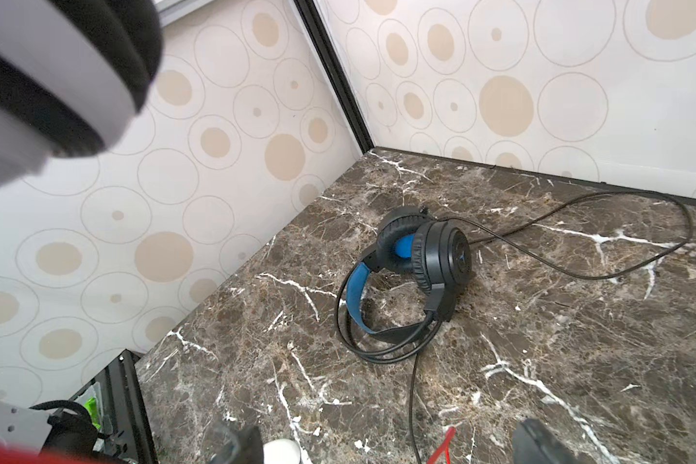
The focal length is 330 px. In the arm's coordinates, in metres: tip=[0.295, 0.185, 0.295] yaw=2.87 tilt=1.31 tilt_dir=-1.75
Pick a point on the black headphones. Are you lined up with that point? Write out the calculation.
Black headphones: at (422, 246)
Where the gripper would land if it went straight down: below the image
Gap right in the image ≈ -0.019 m
Gap up in the image ≈ 0.281 m
Image right, in the arm's axes = (cos(yaw), sin(yaw)) = (cos(2.87), sin(2.87)) = (-0.963, 0.268)
Image up, in the arm's axes = (-sin(yaw), cos(yaw)) = (-0.268, -0.963)
Move = gap right × image right + gap up × image up = -0.019 × (-0.963, 0.268) + 0.281 × (-0.268, -0.963) = (-0.057, -0.276) m
Goal = tip + move = (0.295, 0.185) + (-0.057, -0.276) = (0.238, -0.091) m
Length of the move = √((-0.057)² + (-0.276)²) = 0.282 m
Lined up (within 0.02 m)? 0.282 ≥ 0.02, so no
